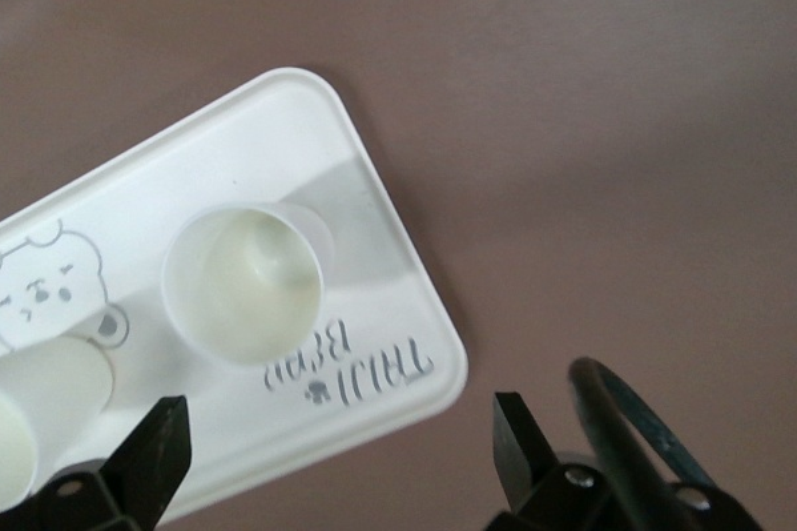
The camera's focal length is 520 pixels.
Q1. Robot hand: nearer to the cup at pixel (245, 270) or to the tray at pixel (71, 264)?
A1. the cup

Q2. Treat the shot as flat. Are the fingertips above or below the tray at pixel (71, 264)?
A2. below

